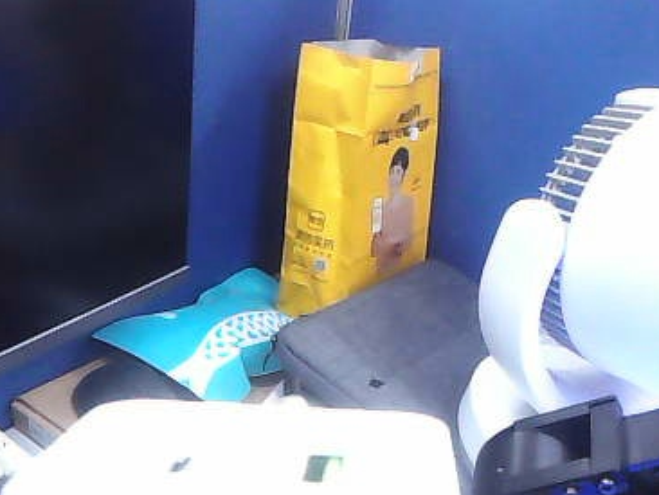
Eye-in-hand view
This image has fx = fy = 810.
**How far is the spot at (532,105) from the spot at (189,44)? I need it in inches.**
About 15.1 in.

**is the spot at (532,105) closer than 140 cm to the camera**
Yep.

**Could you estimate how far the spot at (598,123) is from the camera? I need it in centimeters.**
About 54.4 cm.

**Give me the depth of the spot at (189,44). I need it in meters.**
About 0.553 m.

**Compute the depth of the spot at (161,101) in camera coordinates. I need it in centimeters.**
About 54.8 cm.

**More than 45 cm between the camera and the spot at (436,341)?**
Yep.

